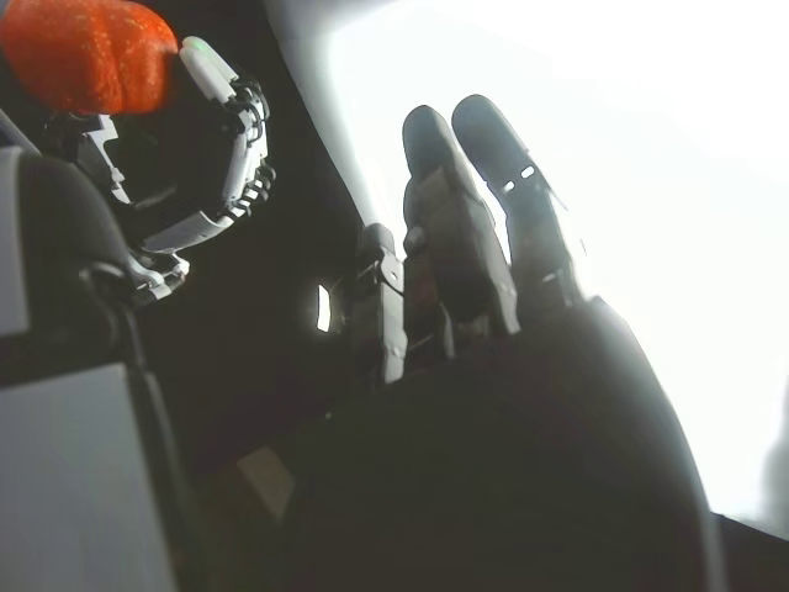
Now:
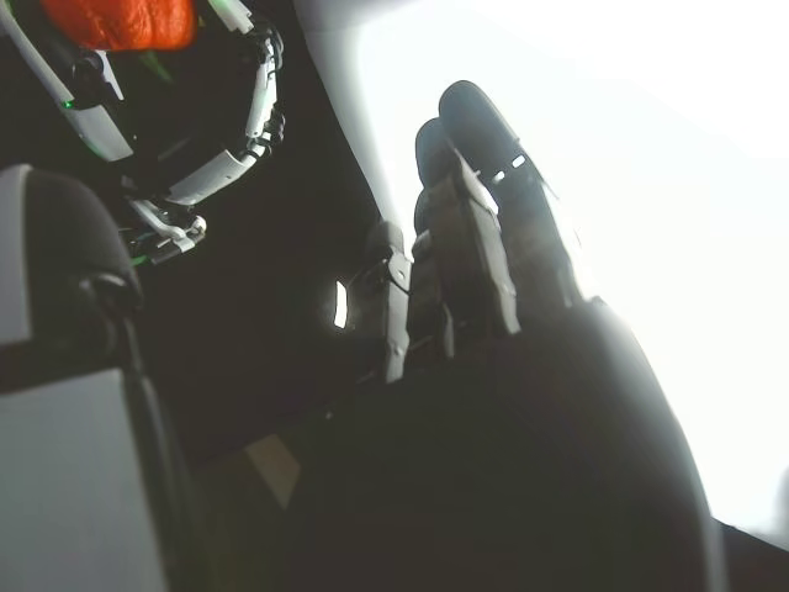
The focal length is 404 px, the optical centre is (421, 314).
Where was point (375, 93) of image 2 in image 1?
[349, 98]
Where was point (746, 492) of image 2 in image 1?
[731, 478]
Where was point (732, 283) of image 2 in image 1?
[701, 267]
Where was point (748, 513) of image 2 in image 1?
[736, 499]
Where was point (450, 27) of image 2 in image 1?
[417, 30]
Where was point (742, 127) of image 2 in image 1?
[699, 114]
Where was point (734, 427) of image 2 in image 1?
[714, 412]
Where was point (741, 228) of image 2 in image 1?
[705, 213]
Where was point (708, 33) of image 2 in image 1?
[660, 25]
